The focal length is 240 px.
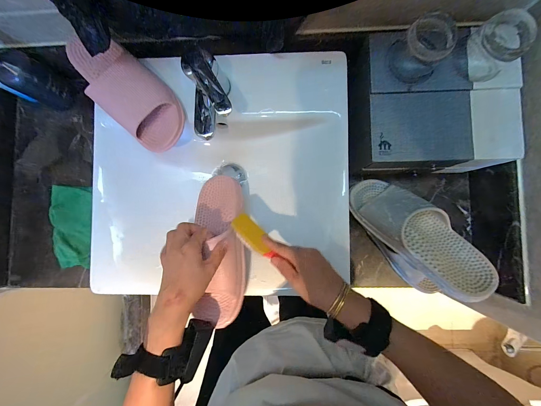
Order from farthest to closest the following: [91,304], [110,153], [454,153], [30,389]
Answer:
[91,304]
[30,389]
[110,153]
[454,153]

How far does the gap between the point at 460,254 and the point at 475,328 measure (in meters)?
1.21

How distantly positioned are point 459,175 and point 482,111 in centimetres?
17.6

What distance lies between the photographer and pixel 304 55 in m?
0.44

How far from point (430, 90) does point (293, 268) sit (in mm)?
389

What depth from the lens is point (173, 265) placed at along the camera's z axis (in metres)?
0.31

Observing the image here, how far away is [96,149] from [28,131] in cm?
35.1

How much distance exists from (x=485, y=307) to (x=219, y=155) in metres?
0.67

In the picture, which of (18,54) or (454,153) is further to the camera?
(18,54)

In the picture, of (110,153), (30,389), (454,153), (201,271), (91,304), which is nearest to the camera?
(201,271)

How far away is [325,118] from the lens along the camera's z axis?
0.43m

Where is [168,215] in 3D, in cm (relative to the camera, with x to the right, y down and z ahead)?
(-21.7, 2.6, 50.4)

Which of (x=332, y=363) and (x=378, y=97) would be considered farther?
(x=378, y=97)

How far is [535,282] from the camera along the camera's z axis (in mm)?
411

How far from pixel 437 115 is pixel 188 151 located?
480mm

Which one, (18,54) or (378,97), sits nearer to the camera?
(378,97)

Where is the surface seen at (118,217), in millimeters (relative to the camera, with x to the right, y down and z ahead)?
(-295, 28, 461)

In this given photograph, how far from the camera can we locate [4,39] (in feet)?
1.55

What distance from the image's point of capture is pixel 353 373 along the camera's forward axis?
0.32 metres

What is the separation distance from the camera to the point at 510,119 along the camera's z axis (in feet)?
1.34

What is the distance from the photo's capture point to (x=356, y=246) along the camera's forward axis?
54.3 centimetres

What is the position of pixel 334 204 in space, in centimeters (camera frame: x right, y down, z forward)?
(11.5, 0.3, 42.8)

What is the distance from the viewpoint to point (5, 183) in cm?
57.6
